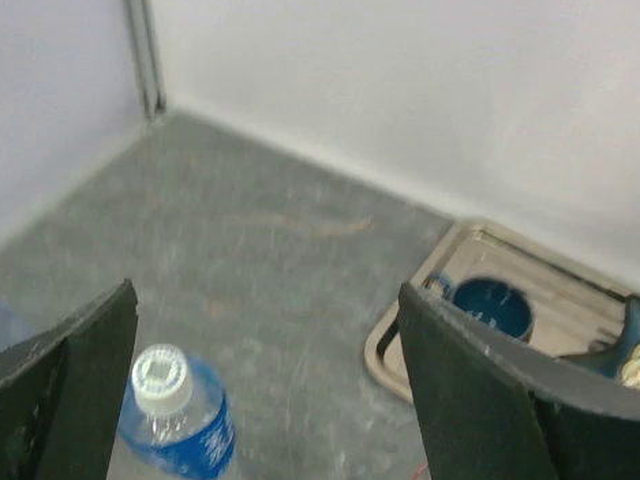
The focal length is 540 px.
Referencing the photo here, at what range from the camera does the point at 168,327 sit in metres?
0.528

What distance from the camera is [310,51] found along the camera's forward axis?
25.30 inches

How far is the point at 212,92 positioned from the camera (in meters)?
0.762

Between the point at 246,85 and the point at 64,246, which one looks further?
the point at 246,85

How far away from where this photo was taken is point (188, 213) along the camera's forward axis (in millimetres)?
638

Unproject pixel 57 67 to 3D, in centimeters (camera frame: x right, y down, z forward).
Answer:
(-33.1, -21.8, 64.0)

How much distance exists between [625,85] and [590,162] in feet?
0.292

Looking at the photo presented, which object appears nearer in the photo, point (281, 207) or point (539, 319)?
point (539, 319)

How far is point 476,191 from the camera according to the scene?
0.663 m

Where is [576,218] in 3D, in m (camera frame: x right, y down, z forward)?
(0.288, -0.024, 0.625)

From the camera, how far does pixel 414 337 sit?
135 mm

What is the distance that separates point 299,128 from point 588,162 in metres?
0.351

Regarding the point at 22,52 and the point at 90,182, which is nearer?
the point at 22,52

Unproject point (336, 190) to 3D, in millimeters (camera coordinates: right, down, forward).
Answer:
(20, -64, 684)

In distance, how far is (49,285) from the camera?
55.0 cm

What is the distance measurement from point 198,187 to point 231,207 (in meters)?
0.057

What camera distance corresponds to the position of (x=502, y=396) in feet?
0.283

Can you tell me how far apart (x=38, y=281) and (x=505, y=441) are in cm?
57.2

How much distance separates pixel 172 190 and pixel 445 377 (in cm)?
59.7

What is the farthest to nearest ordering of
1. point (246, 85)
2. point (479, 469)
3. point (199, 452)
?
1. point (246, 85)
2. point (199, 452)
3. point (479, 469)

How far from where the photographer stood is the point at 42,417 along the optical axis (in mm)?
86

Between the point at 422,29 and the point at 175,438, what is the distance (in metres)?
0.469

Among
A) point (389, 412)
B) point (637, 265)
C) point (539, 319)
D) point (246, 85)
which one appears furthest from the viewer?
point (246, 85)
